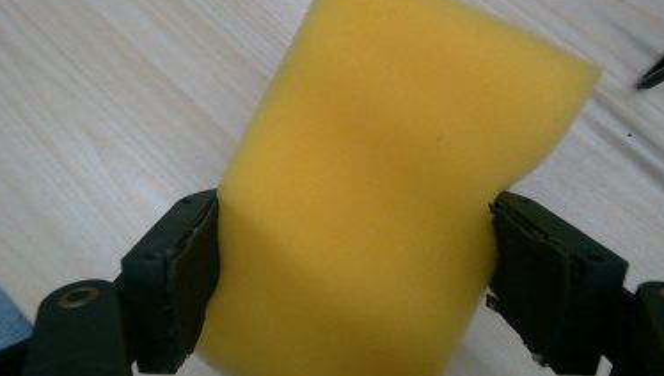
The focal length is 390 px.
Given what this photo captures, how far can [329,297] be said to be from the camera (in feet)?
0.298

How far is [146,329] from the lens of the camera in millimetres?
66

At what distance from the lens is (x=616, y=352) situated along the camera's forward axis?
0.066m

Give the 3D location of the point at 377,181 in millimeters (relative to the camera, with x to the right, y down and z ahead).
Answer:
(10, -1, 91)

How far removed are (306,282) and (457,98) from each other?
5.6 cm

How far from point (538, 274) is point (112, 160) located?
15.5cm

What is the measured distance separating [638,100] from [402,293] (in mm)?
131

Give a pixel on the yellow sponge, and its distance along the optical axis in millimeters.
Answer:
(393, 197), 91 millimeters

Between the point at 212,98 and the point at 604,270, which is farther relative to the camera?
the point at 212,98

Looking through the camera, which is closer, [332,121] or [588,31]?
[332,121]

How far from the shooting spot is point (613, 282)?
6.7 centimetres

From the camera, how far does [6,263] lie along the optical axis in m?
0.150

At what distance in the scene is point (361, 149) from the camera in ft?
0.299

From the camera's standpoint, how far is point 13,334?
211 mm

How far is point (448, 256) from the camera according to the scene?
91 millimetres

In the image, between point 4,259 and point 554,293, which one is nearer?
point 554,293

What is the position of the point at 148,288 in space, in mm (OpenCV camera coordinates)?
(-32, 17, 65)
